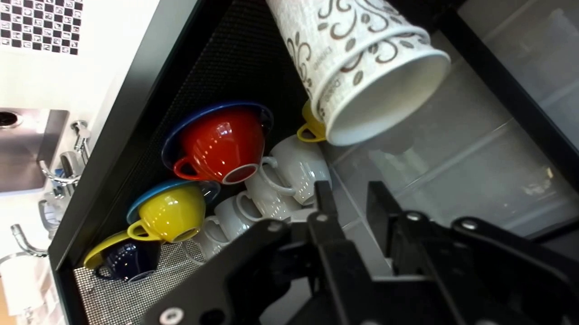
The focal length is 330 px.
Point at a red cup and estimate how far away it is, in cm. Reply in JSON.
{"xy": [222, 139], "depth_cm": 34.7}
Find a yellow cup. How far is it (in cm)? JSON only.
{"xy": [172, 212], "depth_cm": 45.0}
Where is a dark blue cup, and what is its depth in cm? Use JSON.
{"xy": [131, 256], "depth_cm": 53.5}
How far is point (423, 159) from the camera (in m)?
0.486
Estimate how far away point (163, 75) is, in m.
0.283
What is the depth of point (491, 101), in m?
0.418
